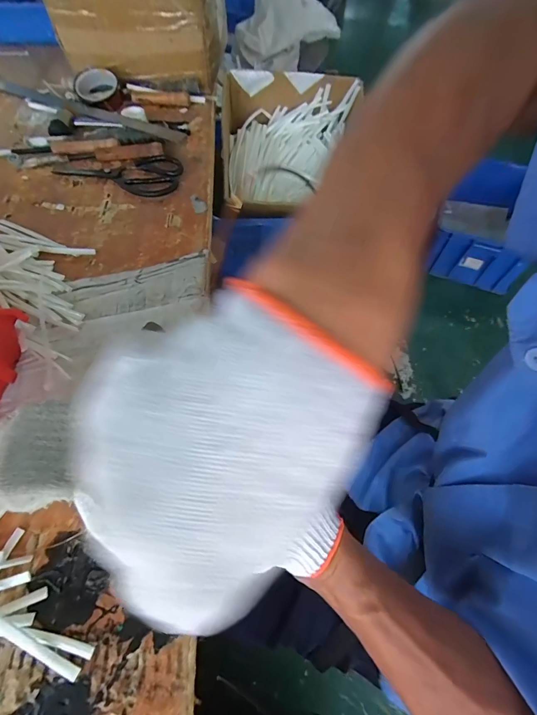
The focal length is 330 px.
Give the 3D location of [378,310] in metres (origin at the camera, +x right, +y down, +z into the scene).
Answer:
(0.037, -0.016, 0.109)

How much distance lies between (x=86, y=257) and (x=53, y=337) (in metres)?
0.151

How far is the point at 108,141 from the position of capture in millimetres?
642

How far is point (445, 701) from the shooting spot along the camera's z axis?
22.3 centimetres

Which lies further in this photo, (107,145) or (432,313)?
(432,313)

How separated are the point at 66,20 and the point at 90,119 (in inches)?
9.32

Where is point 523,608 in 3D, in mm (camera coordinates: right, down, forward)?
(192, 190, 247)

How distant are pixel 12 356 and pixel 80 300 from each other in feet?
0.372

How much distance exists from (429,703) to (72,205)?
2.497 ft

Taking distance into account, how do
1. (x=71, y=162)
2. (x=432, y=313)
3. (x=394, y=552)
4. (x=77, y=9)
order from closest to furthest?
1. (x=394, y=552)
2. (x=71, y=162)
3. (x=77, y=9)
4. (x=432, y=313)

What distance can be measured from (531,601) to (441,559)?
0.095 m

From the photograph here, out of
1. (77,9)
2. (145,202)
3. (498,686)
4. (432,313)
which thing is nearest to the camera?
(498,686)

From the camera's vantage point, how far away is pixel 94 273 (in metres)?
0.491

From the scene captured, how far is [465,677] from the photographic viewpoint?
22.7 cm

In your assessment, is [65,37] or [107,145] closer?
[107,145]

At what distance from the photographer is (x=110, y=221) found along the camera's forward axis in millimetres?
547

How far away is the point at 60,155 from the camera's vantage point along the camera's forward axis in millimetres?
636

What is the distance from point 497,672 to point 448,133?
36.6 centimetres

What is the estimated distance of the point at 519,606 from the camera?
0.250 metres

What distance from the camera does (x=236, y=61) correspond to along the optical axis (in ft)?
5.874

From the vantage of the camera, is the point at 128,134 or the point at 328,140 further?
the point at 328,140

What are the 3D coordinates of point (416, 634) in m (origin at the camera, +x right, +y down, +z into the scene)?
(0.105, 0.196, 0.232)

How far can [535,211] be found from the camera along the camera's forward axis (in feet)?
0.689
